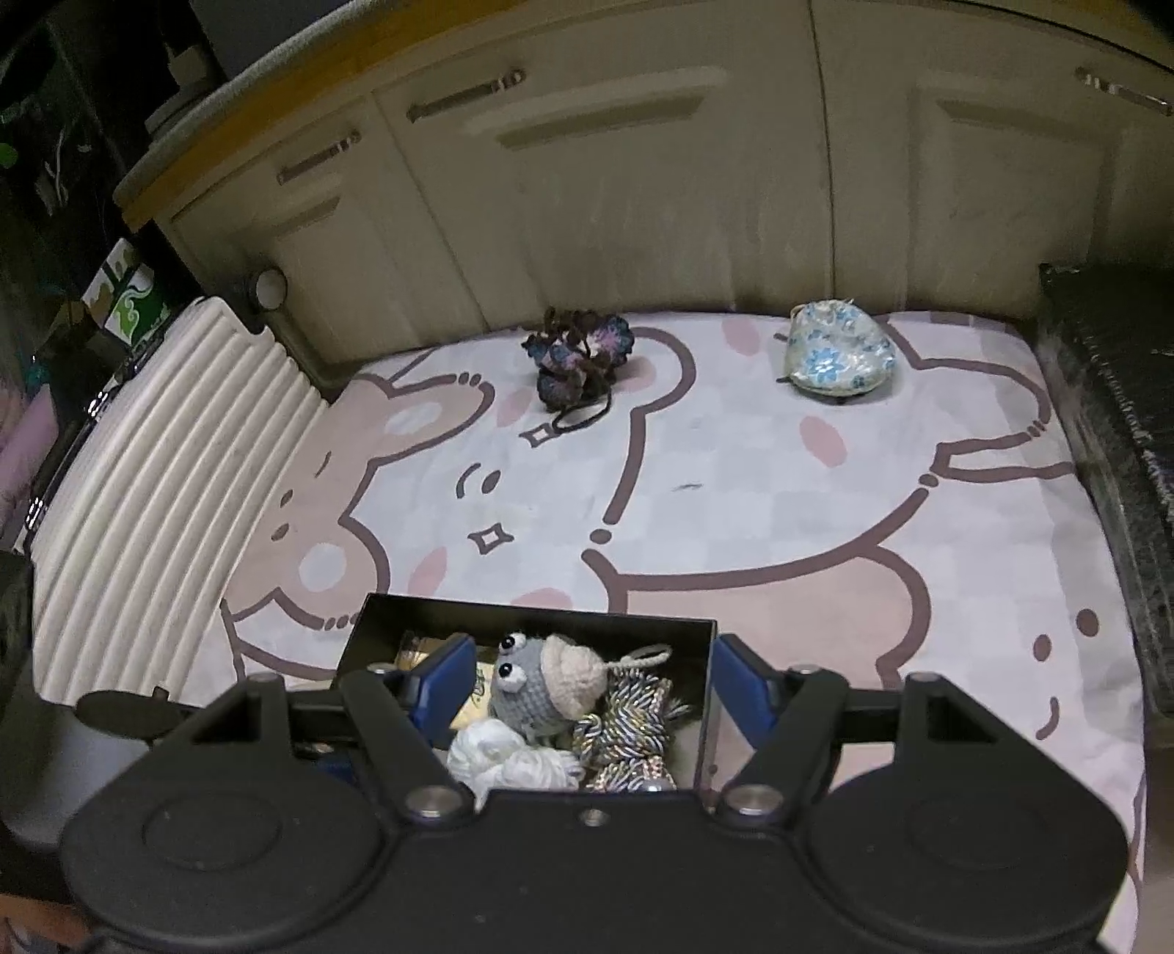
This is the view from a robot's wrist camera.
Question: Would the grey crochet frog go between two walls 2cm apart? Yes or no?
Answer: No

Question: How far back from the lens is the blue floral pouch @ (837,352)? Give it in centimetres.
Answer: 36.6cm

